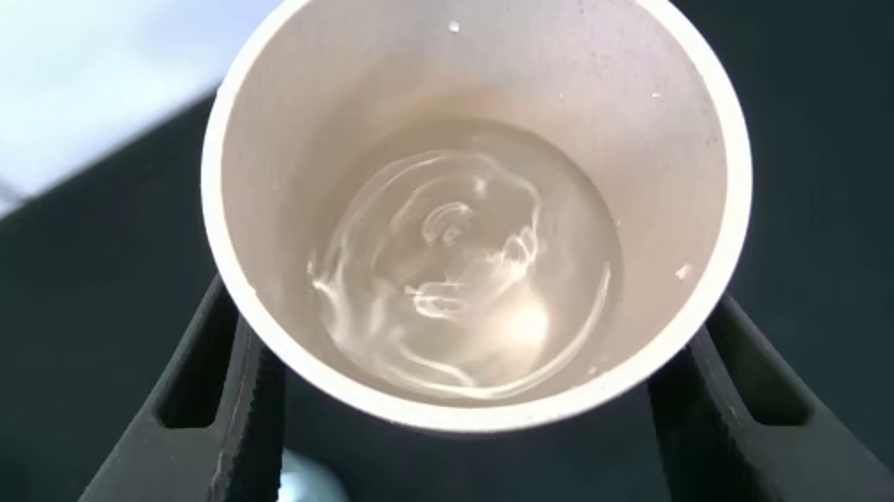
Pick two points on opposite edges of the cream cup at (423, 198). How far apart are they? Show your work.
Actual size ≈ 7.4 cm
Edge pixels: (203, 198), (750, 198)
Size in pixels = 750 - 203 = 547 px
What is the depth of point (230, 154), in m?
0.085
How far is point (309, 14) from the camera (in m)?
0.092
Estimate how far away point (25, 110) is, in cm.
32.2
